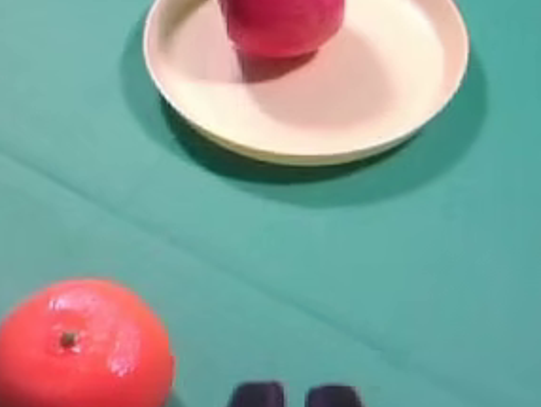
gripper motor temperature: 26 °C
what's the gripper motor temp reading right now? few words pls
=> 26 °C
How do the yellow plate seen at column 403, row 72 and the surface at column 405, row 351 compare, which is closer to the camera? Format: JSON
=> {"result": "surface at column 405, row 351"}
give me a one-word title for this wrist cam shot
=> Fruit
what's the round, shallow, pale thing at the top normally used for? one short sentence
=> It's normally used for holding or serving food.
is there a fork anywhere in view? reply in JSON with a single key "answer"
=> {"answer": "no"}
